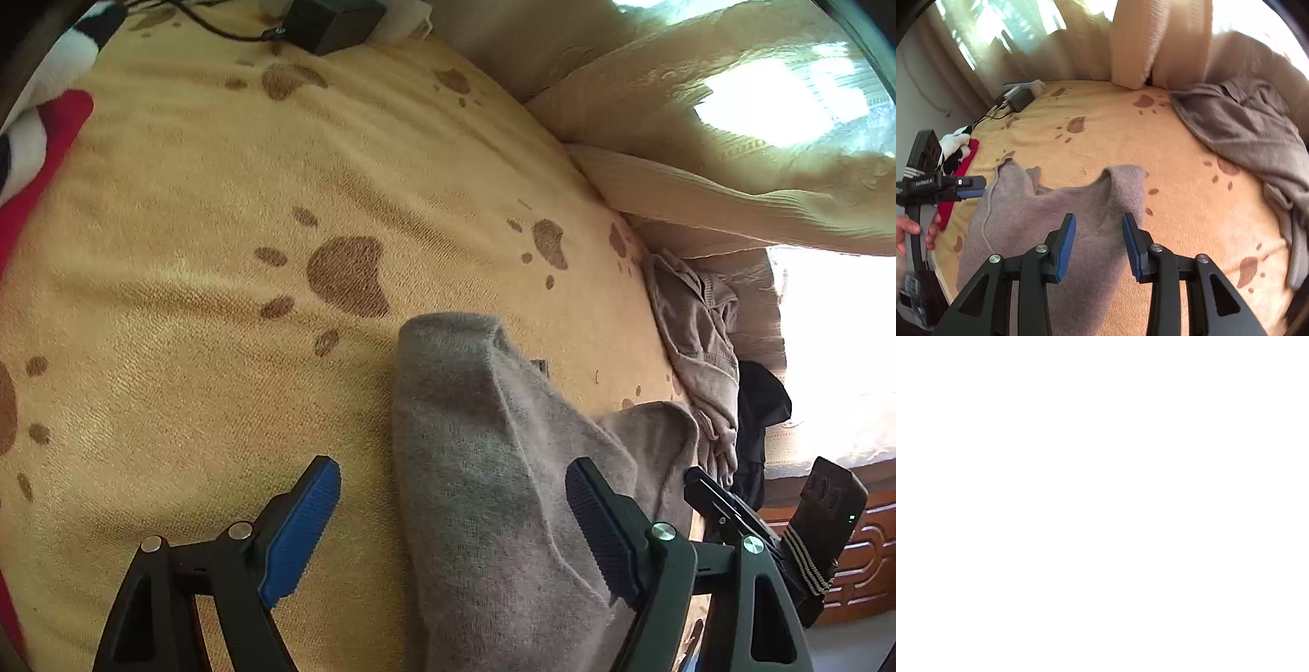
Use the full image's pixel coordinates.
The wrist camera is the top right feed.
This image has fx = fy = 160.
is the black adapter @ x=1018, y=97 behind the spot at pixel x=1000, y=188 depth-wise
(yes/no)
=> yes
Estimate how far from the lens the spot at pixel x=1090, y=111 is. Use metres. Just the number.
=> 0.295
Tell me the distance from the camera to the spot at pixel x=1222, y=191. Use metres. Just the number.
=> 0.160
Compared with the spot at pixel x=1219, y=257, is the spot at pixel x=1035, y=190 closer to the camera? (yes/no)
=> no
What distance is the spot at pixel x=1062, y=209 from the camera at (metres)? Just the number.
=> 0.178
